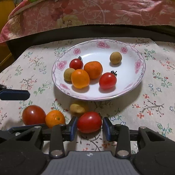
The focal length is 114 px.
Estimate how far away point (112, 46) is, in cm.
24.8
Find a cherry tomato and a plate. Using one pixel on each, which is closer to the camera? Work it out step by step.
Cherry tomato: at (89, 122), depth ≈ 13.4 cm
Plate: at (138, 82), depth ≈ 15.7 cm
Compare the depths: 13.4 < 15.7
Answer: cherry tomato
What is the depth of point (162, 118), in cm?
14.9
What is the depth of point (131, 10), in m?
0.221
